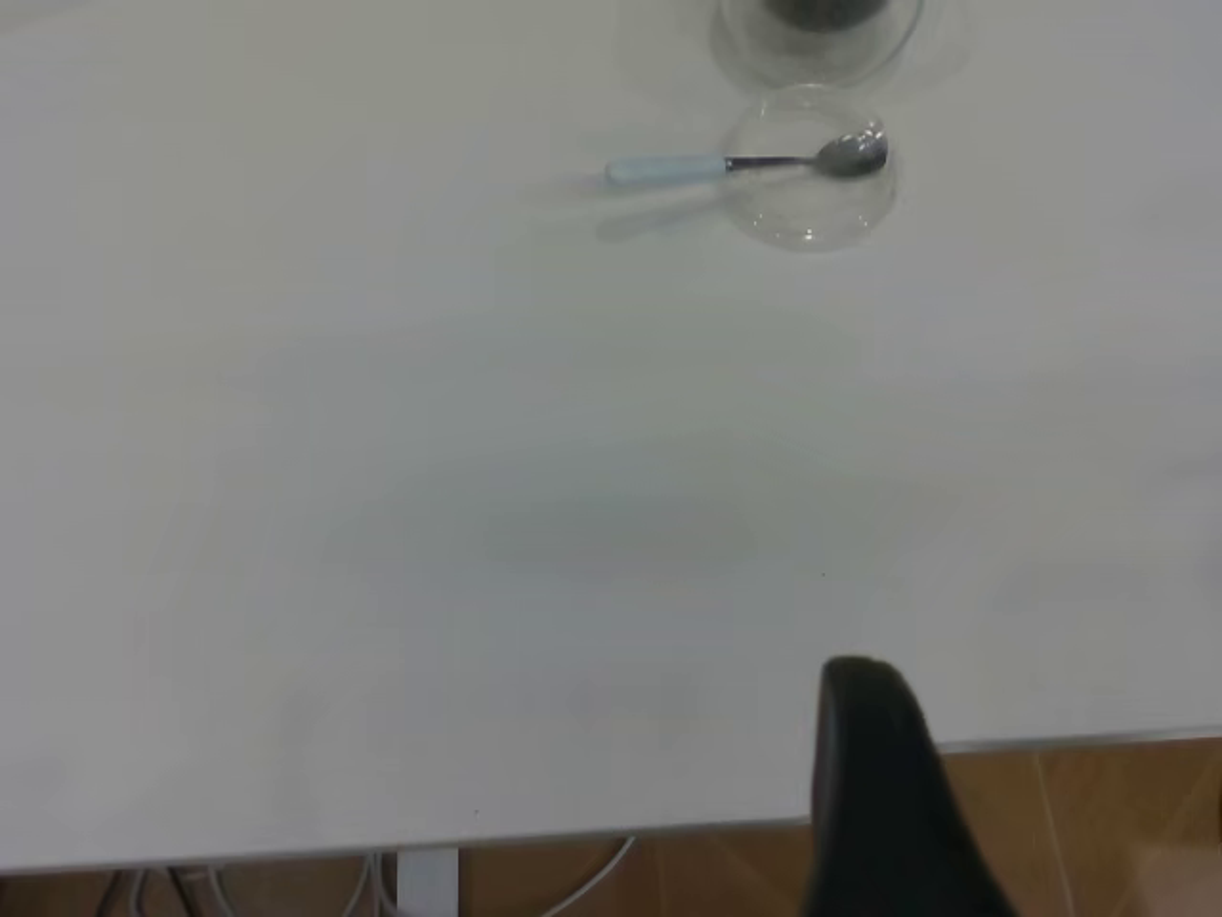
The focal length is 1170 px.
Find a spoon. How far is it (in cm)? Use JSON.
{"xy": [860, 153], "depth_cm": 57.5}
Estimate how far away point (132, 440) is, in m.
0.519
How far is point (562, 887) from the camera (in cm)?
119.6
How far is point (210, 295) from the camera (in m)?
0.550
